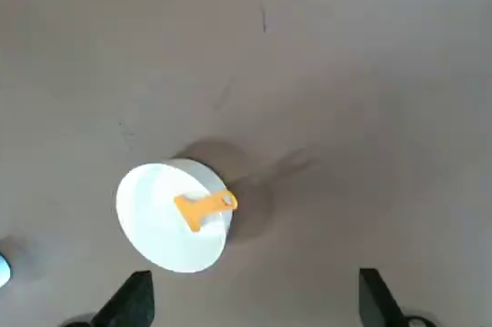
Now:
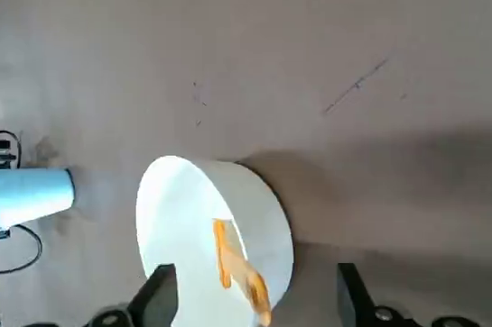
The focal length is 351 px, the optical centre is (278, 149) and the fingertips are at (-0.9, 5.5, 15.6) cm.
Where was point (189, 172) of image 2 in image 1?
[149, 174]
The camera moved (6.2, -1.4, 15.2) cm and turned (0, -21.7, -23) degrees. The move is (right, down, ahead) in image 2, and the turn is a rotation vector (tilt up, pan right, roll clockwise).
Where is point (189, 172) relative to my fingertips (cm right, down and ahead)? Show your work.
Same point in image 1: (149, 174)
Lens distortion: small
Without the rotation = (149, 174) rotated by (0, 21.7, 23) degrees = (284, 149)
Shift in x = 284 − 189 = 95 px
Pixels from centre = 284 − 278 = 6 px
Depth = (focal length × move right − pixels from centre × move ahead) / shift = (351 × 6.2 − 6 × 15.2) / 95 = (2176.2 − 91.2) / 95 = 2085 / 95 = 21.9 cm
Right of the camera = (x − centre x) × depth / focal length = (189 − 278) × 21.9 / 351 = -5.6 cm
Down from the camera = (y − centre y) × depth / focal length = (172 − 149) × 21.9 / 351 = 1.4 cm
Offset = (right, down, depth) − fingertips = (-5.6, 1.4, 21.9) − (-0.9, 5.5, 15.6) = (-4.7, -4.1, 6.3) cm
Between the fingers? no
